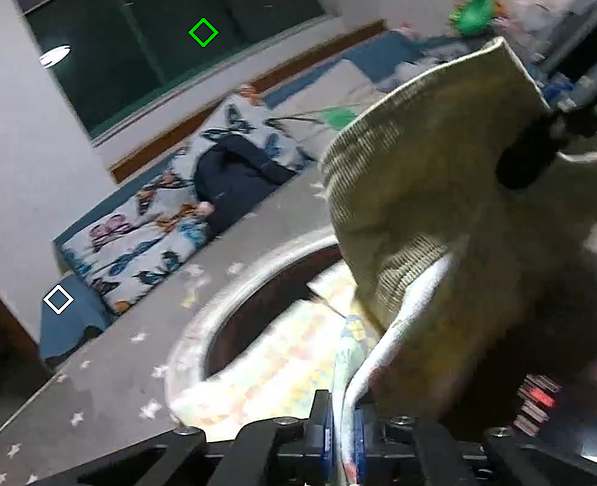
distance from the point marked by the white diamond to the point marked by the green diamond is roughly 2.0 m
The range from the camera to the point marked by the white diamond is 1.5 m.
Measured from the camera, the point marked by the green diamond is 2.7 m away.
